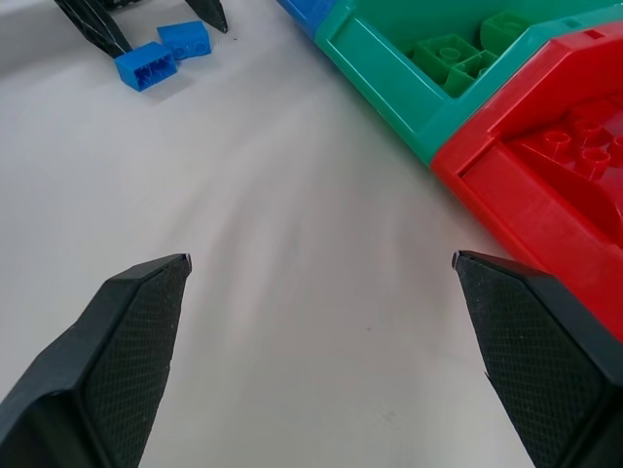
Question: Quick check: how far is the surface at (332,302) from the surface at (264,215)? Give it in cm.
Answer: 5.9

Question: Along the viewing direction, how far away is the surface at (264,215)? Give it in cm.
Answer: 20.1

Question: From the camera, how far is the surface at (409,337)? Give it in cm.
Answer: 16.2

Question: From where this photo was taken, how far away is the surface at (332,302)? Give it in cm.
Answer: 17.2

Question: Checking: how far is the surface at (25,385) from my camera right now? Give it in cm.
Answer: 5.6

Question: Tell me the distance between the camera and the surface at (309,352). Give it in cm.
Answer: 15.8

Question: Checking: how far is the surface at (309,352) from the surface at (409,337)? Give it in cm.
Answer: 4.3

